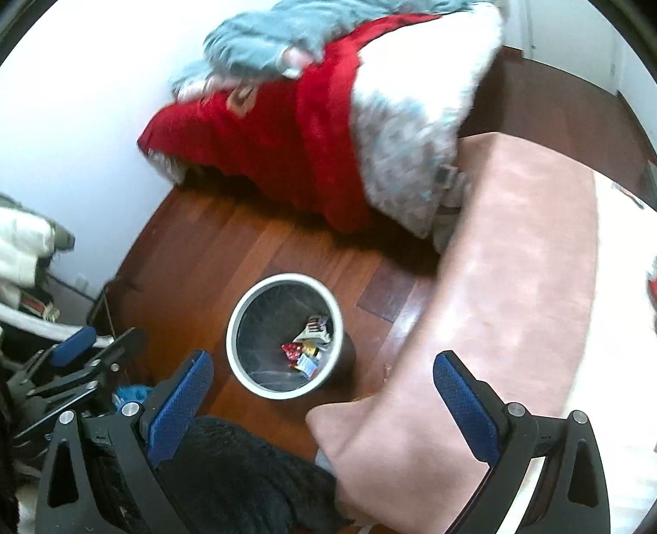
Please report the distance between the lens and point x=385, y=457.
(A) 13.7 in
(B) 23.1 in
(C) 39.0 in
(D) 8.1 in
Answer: D
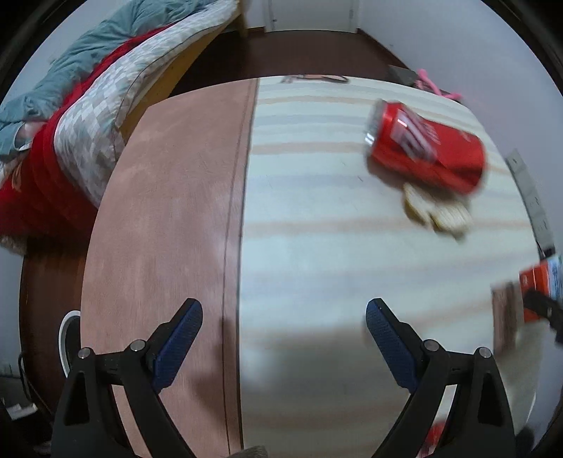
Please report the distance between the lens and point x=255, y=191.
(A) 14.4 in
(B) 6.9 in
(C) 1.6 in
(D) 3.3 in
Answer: B
